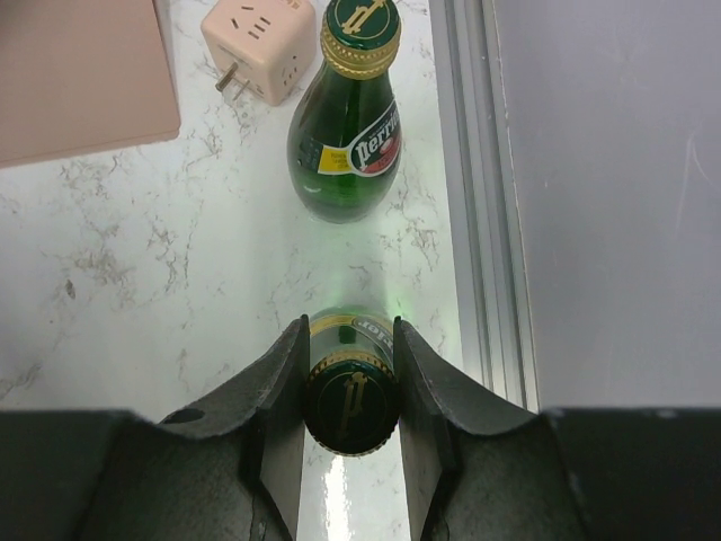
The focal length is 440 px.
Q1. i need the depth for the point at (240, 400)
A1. ~0.083 m

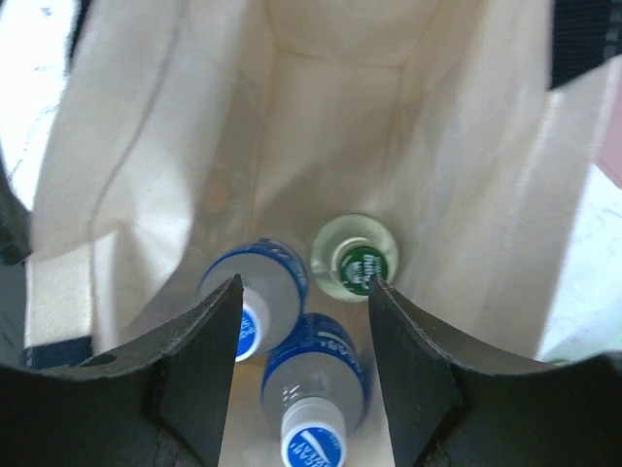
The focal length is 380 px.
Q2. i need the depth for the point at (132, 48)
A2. ~0.136 m

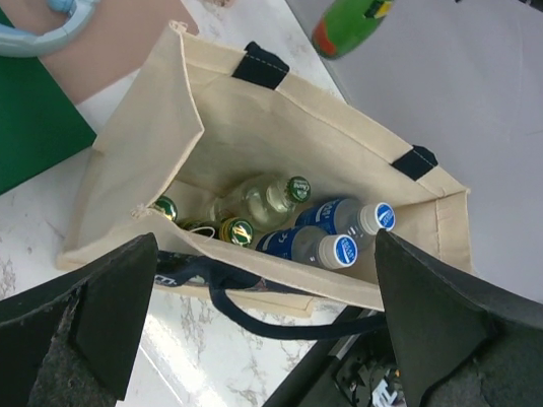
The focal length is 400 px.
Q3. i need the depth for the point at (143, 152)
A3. ~0.315 m

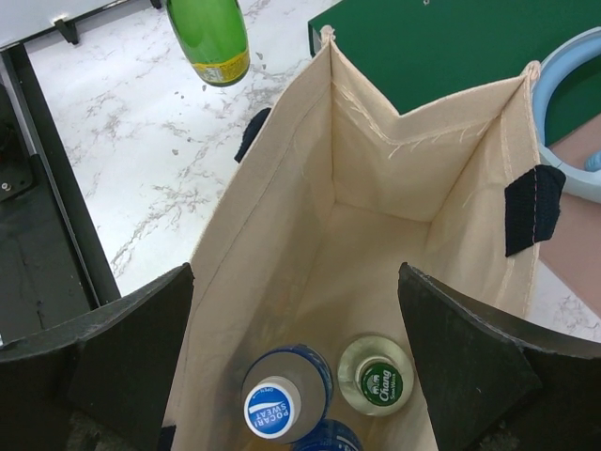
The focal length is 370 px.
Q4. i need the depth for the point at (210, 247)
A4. ~0.200 m

